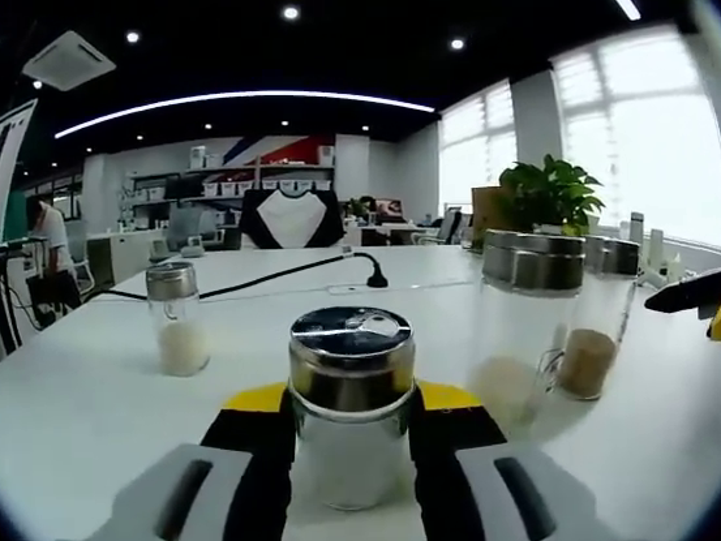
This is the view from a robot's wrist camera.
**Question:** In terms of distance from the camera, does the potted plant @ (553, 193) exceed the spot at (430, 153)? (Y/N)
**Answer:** N

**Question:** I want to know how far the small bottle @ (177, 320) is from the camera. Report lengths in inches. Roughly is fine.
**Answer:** roughly 7in

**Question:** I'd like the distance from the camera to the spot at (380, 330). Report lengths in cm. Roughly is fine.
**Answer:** roughly 9cm

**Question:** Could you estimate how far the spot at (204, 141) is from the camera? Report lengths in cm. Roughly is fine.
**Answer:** roughly 426cm

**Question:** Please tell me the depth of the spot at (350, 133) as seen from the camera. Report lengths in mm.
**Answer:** roughly 4945mm

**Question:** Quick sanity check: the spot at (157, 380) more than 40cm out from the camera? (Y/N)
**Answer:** N

